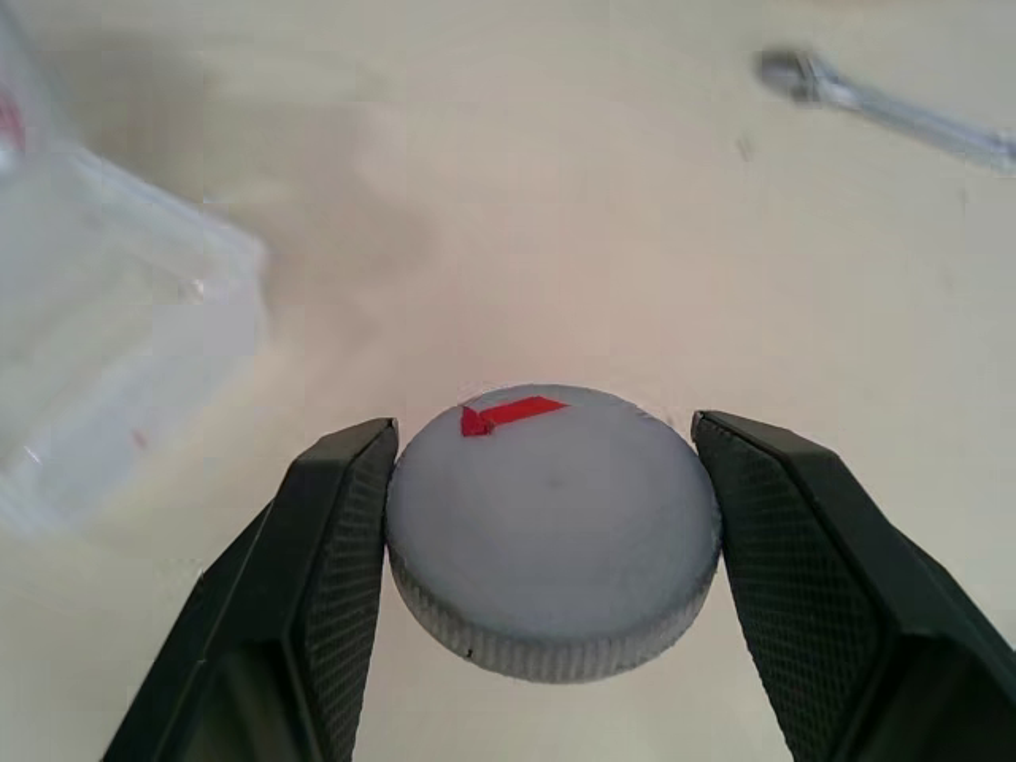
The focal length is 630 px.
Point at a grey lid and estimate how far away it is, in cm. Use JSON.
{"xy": [554, 526], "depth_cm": 8.5}
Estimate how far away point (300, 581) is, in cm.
6.1
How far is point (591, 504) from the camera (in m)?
0.088
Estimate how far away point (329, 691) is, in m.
0.064
